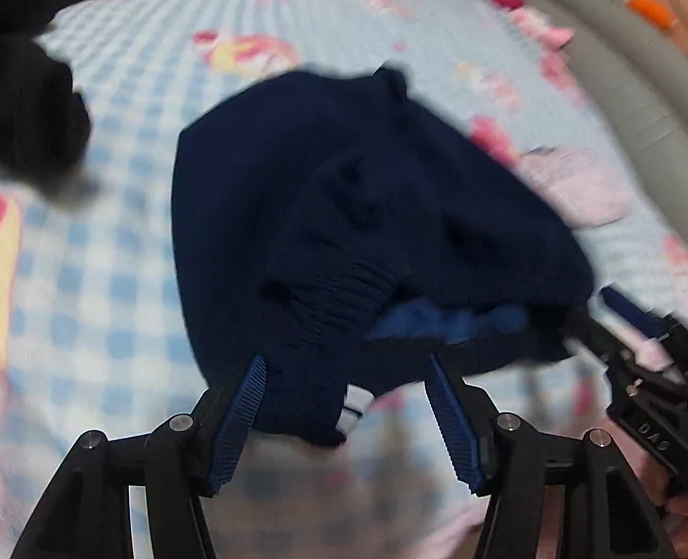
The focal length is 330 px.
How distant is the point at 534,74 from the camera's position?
56.0 cm

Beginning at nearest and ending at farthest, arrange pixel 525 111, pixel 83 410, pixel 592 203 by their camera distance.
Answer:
pixel 83 410 → pixel 592 203 → pixel 525 111

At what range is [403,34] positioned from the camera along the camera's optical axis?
1.414ft

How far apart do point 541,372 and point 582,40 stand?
1.13m

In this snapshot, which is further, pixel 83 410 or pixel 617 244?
pixel 617 244

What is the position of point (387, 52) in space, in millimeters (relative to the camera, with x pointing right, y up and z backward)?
(54, 280, -340)

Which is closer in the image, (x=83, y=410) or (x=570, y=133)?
(x=83, y=410)

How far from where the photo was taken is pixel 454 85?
37.7 cm

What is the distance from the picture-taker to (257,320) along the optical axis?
0.12m

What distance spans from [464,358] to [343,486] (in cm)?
8.5

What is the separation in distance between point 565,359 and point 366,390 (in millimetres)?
159

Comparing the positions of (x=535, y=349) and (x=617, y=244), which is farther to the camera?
(x=617, y=244)

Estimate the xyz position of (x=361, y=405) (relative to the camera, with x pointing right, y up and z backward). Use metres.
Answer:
(0.007, -0.050, -0.126)

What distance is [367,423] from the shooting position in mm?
127

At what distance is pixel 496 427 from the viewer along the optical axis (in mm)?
68

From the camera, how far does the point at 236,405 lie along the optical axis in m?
0.08

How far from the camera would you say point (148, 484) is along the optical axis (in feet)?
0.16

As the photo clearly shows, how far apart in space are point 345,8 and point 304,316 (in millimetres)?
522

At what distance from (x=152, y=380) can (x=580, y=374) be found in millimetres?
264

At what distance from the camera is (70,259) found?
0.10 m

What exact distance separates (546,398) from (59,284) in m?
0.26

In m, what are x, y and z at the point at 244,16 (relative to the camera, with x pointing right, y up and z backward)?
(-0.104, 0.273, -0.254)

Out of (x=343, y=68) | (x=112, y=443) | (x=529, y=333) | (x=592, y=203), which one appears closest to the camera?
(x=112, y=443)
